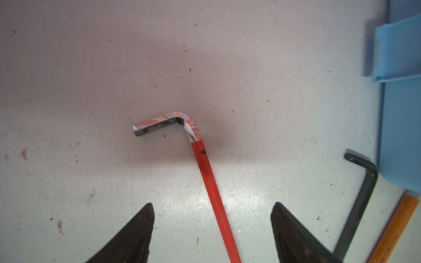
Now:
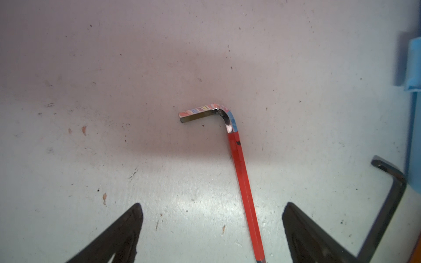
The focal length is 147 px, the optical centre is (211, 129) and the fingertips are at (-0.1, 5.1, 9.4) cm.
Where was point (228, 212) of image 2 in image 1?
[201, 224]
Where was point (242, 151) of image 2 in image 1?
[209, 161]
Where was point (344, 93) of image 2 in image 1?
[313, 87]
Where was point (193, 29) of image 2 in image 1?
[142, 29]
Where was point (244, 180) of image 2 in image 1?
[212, 190]
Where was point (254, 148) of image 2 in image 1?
[223, 154]
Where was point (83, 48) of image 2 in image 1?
[9, 59]
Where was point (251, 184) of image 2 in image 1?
[222, 192]
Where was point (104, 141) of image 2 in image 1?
[51, 164]
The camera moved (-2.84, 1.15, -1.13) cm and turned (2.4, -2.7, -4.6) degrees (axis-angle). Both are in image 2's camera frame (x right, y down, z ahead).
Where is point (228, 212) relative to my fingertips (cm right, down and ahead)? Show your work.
In image 1: (201, 224)
Lens distortion: small
Without the rotation = (201, 224) rotated by (-2.4, 2.7, 4.6) degrees = (200, 232)
Shift in x = 200 − 228 = -28 px
Pixels from centre = 200 − 211 = -11 px
Depth = (focal length × move right − pixels from centre × move ahead) ÷ shift = (147 × (-2.84) − (-11) × (-1.13)) ÷ (-28) = (-417.48 − 12.43) ÷ (-28) = -429.91 ÷ (-28) = 15.4 cm
Right of the camera ≈ 1.7 cm
Down from the camera ≈ 8.2 cm
Offset = (right, down, depth) − fingertips = (1.7, 8.2, 15.4) − (-0.1, 5.1, 9.4) = (1.8, 3.1, 6.0) cm
Would closing now pinch that exact spot? no
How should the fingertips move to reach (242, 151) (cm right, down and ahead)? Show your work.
In image 1: (209, 161)
Lens distortion: small
Without the rotation = (209, 161) rotated by (-2.4, 2.7, 4.6) degrees = (213, 168)
Shift in x = 213 − 242 = -29 px
Pixels from centre = 213 − 211 = 2 px
Depth = (focal length × move right − pixels from centre × move ahead) ÷ shift = (147 × (-2.84) − 2 × (-1.13)) ÷ (-29) = (-417.48 − (-2.26)) ÷ (-29) = -415.22 ÷ (-29) = 14.3 cm
Right of the camera = (x − centre x) × depth ÷ focal length = (242 − 211) × 14.3 ÷ 147 = 3.0 cm
Down from the camera = (y − centre y) × depth ÷ focal length = (151 − 129) × 14.3 ÷ 147 = 2.1 cm
Offset = (right, down, depth) − fingertips = (3.0, 2.1, 14.3) − (-0.1, 5.1, 9.4) = (3.1, -3.0, 4.9) cm
Would closing now pinch that exact spot? no
